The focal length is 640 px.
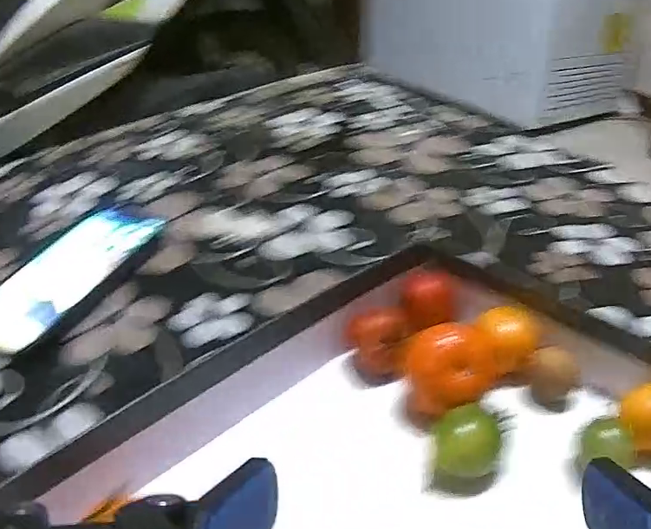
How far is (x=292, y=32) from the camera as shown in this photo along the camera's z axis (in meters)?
1.446

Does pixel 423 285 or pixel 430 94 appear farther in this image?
pixel 430 94

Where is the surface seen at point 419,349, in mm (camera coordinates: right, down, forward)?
(40, 37, 275)

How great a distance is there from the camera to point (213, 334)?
34.9 cm

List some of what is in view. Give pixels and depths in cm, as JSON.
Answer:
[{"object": "green fruit", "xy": [465, 443], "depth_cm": 24.1}]

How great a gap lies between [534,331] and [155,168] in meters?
0.376

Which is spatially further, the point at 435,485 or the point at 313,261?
the point at 313,261

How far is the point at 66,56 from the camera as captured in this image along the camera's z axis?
103.5 centimetres

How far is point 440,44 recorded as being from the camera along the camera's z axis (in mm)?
2012

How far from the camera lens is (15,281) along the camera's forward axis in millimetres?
385

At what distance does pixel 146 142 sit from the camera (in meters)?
0.609

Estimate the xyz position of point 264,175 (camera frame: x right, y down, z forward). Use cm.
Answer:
(-5.0, -7.3, 52.5)

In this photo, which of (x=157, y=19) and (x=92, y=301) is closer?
(x=92, y=301)

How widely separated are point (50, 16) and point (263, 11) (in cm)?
55.9

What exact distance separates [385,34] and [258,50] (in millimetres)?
914

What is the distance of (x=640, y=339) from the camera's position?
0.267 m

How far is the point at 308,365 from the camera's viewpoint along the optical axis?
1.012 feet

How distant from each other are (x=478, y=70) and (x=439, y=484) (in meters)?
1.859
